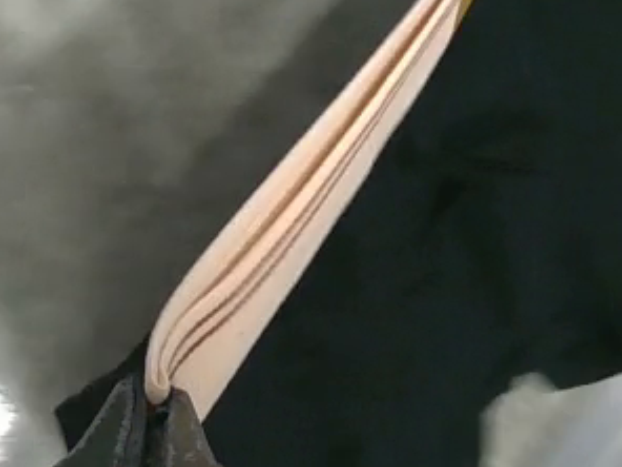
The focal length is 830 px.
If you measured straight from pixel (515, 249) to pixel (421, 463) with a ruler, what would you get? That's roughly 9.0 centimeters.
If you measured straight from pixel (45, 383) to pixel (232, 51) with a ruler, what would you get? That's roughly 12.7 centimeters.
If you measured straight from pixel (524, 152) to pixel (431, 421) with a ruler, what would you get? That's roughly 10.9 centimeters.
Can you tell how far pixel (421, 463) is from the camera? Depth: 31.6 centimeters.
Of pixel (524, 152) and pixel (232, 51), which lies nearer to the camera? Pixel (232, 51), it seems.
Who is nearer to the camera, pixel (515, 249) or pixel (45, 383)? Should be pixel (45, 383).
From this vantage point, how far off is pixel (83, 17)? Maybe 25.5 centimeters.
